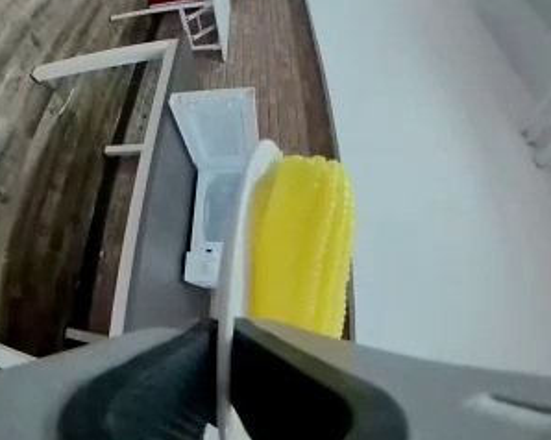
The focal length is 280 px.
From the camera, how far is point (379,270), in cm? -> 128.1 cm
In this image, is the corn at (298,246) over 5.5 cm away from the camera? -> Yep
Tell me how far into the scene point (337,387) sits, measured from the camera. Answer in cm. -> 6.7 cm
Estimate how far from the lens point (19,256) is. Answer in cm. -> 88.9 cm
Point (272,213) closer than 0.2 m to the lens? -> Yep
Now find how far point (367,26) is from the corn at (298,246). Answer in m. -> 2.348 m
